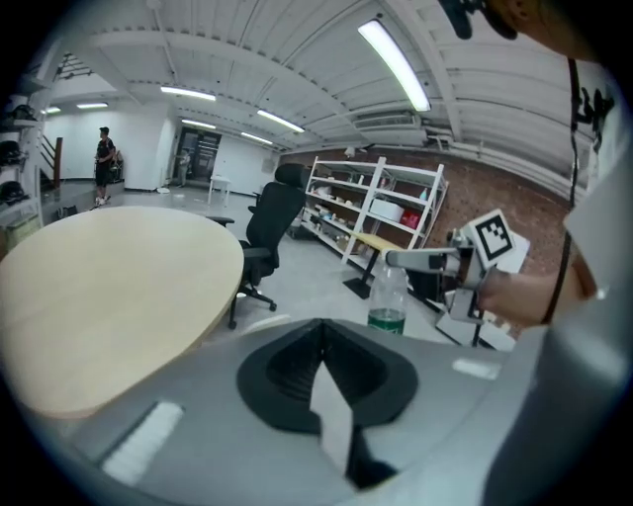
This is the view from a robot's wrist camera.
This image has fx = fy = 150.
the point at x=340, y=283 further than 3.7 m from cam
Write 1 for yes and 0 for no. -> 0
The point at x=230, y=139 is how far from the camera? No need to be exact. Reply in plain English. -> About 4.4 m from the camera.
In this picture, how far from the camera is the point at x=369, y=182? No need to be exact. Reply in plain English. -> 2.8 m or so.
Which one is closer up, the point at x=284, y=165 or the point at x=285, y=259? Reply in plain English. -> I'd say the point at x=284, y=165.
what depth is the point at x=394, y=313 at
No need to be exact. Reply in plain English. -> Somewhere near 0.2 m.
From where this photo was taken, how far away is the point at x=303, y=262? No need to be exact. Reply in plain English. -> Maybe 2.1 m.
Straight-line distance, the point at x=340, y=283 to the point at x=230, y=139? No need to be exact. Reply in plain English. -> About 6.2 m apart.
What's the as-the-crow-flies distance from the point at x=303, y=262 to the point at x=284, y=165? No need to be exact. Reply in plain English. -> Roughly 1.4 m in a straight line.
